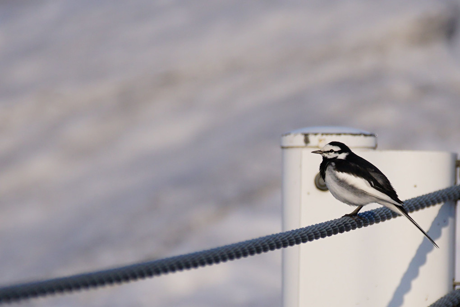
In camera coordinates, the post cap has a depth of 34.7 inches.
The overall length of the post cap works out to 4.7 inches.
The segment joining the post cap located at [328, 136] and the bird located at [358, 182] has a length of 5.3 inches.
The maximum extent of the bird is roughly 6.8 inches.
